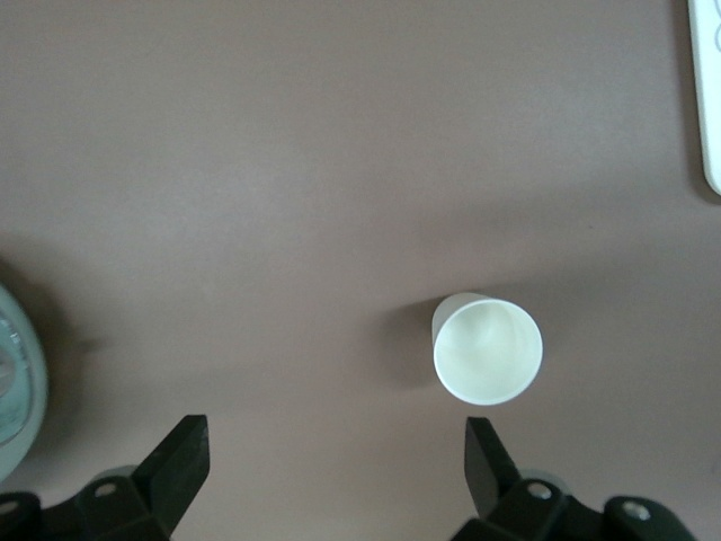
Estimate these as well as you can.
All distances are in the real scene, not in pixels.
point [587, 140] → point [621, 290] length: 134 millimeters.
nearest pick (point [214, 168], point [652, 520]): Point [652, 520].
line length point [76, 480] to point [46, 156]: 308 millimeters.
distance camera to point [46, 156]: 378 millimeters.
